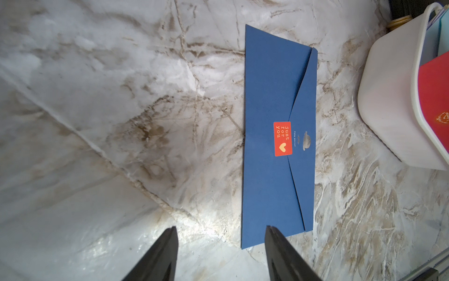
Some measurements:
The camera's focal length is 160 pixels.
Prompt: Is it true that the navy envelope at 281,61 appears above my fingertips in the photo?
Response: Yep.

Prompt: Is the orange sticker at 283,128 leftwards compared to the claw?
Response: nope

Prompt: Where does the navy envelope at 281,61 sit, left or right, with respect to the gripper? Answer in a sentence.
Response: Relative to the gripper, the navy envelope at 281,61 is on the right.

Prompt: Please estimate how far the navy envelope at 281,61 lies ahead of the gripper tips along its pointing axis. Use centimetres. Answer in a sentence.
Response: Looking down the gripper's axis, the fingertips are behind the navy envelope at 281,61 by 14.3 cm.

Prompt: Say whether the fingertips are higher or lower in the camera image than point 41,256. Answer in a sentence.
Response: The fingertips are higher in the camera image.

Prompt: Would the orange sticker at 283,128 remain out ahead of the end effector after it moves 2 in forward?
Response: yep

